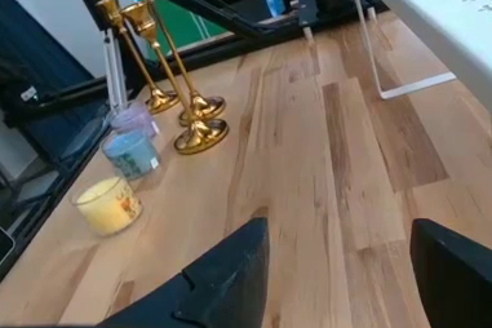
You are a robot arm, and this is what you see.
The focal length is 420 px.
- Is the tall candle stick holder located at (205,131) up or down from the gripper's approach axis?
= down
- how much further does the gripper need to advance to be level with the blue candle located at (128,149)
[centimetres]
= 33.2
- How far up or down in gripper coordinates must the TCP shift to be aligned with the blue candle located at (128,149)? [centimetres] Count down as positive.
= 9.0
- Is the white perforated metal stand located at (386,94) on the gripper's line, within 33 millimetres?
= No
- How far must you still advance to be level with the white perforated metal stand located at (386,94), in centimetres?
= 34.8
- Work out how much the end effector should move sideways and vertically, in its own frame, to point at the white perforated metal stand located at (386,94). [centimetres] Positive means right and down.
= [7.3, 3.4]
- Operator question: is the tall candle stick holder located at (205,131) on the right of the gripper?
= No
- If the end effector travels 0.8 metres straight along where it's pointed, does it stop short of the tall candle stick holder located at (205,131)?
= No
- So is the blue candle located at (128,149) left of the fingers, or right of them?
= left
